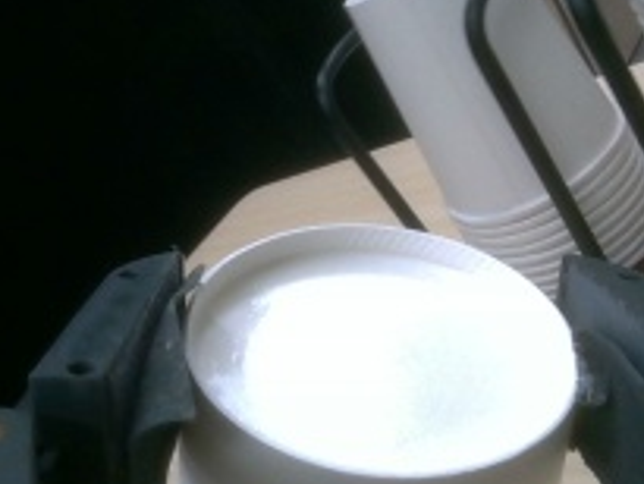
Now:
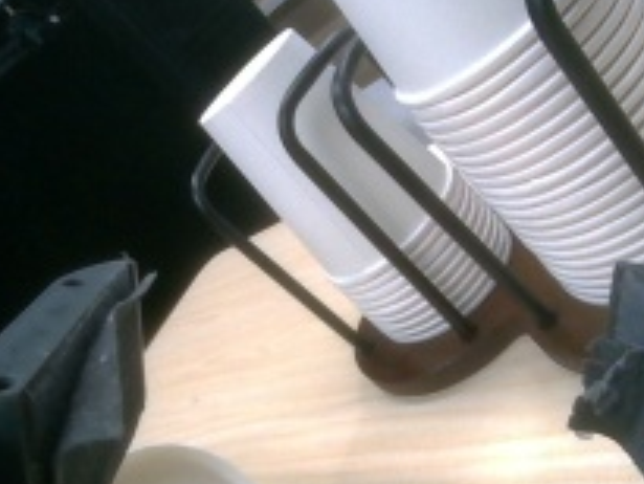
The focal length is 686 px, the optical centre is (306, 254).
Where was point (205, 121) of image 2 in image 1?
[354, 3]
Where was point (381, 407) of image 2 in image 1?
hidden
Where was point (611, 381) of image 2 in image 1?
on the gripper
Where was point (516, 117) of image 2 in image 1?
out of view
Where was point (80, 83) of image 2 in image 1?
out of view
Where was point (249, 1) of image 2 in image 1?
out of view
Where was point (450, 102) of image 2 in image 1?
out of view
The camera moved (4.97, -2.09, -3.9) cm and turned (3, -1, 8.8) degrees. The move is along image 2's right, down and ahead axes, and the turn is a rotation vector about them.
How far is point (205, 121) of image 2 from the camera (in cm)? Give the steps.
Same point in image 1: (354, 3)
Lens distortion: small
With the camera's turn undone = (354, 3) rotated by (-3, 1, -8.8) degrees = (329, 37)
Parallax in x = 329 - 205 = 124 px
Pixels from centre = 329 - 306 = 23 px
Depth = (focal length * move right - pixels from centre * move ahead) / parallax = (686 * 4.97 - 23 * (-3.9)) / 124 = (3409.42 - (-89.7)) / 124 = 3499.12 / 124 = 28.2 cm
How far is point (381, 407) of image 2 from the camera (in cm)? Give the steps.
Same point in image 1: hidden, so can't triangulate
Depth by eye: about 30.9 cm
